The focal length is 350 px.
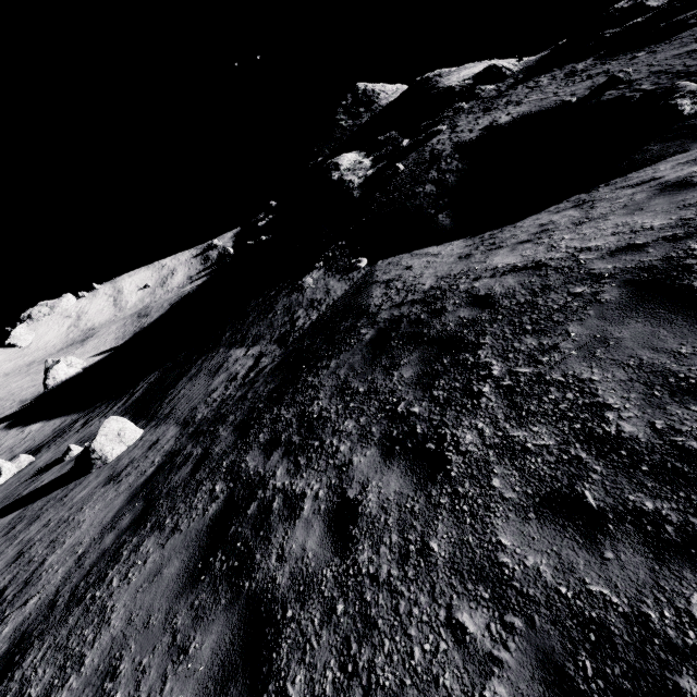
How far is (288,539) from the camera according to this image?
368 cm

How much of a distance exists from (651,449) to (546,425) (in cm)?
76

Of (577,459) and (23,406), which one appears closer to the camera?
(577,459)

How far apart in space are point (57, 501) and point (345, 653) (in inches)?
425

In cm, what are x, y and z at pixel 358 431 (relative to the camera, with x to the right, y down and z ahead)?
(14, 110, 460)

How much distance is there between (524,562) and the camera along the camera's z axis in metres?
2.36

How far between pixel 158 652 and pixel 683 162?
39.0 ft

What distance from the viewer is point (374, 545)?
3.09 m

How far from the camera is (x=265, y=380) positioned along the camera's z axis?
9195 mm

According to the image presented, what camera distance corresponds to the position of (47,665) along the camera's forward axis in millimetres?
3949

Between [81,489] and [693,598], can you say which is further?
[81,489]

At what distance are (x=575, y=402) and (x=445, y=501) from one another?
1505 mm

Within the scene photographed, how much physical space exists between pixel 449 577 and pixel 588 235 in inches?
242

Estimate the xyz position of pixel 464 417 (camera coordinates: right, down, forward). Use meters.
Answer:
(1.26, 0.75, 3.80)

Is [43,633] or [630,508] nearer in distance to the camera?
[630,508]

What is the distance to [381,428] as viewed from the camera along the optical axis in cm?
440

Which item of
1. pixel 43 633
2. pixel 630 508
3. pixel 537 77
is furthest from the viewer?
pixel 537 77

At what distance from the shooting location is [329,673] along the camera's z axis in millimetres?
2439

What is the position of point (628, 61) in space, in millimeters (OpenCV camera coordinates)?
(12718, -13014, 15805)

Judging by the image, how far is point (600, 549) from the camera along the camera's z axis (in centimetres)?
220

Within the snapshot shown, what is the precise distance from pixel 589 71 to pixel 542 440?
78.0 feet

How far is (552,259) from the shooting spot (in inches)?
228

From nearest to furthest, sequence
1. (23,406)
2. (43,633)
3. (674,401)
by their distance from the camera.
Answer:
1. (674,401)
2. (43,633)
3. (23,406)
